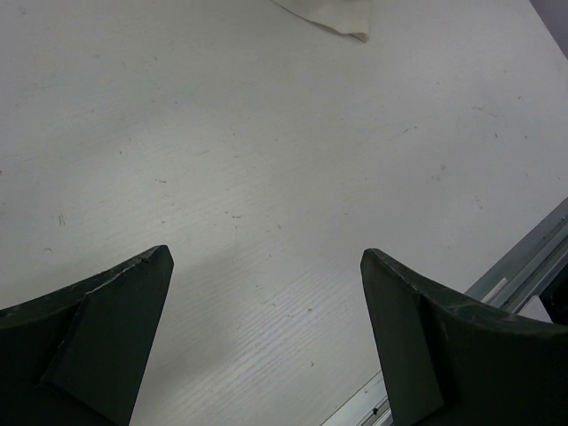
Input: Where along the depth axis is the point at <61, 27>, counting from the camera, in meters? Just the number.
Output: 0.246
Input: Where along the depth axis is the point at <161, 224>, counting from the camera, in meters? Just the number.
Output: 0.236
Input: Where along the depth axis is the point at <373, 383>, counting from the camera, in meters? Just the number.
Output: 0.264
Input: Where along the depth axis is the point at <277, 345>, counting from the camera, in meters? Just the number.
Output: 0.244
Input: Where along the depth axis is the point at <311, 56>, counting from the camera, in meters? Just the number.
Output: 0.323
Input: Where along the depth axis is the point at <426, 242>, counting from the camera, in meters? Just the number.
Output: 0.315
